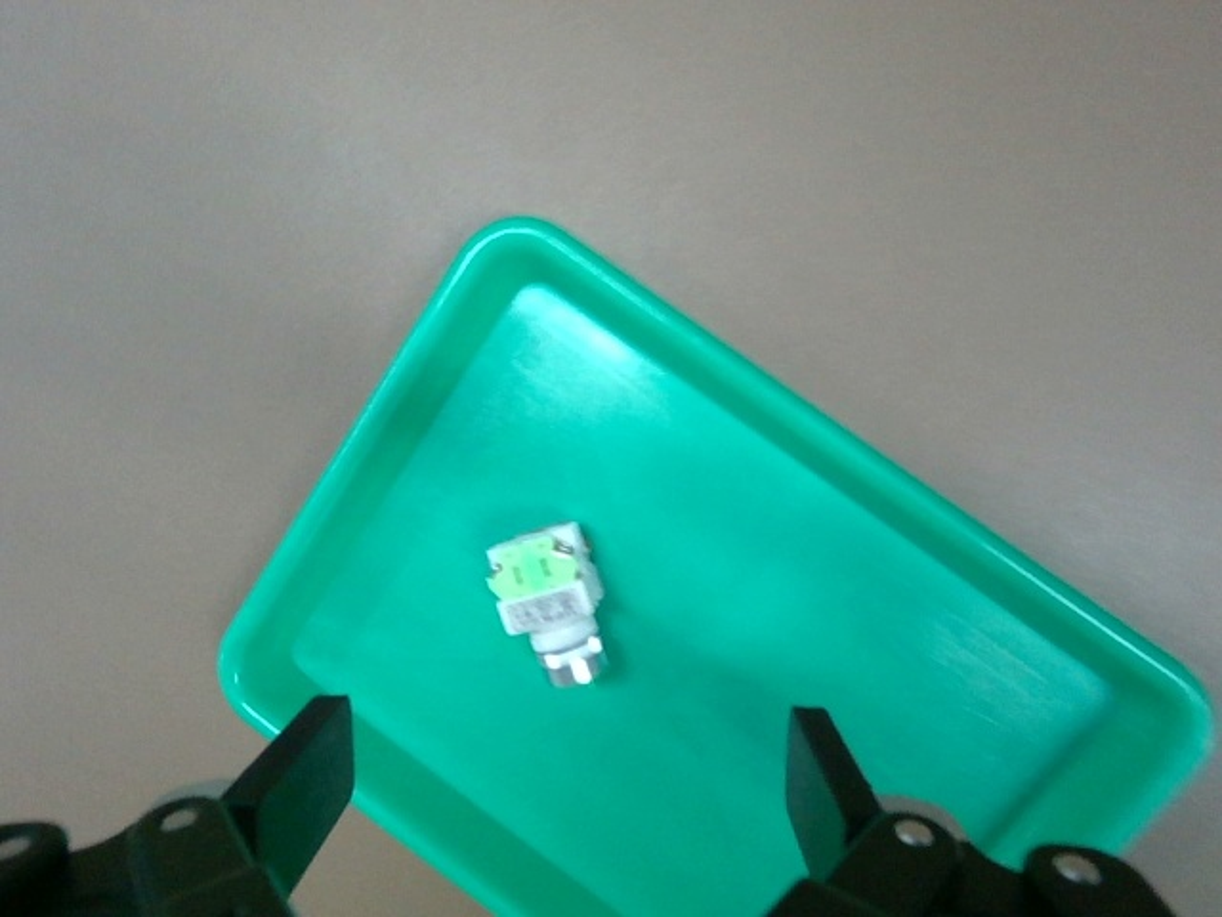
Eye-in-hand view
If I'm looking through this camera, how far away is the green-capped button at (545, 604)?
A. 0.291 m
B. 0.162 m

A.

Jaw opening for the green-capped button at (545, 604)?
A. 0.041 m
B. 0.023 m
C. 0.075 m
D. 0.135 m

A.

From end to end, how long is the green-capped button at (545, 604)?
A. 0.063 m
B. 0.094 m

A.

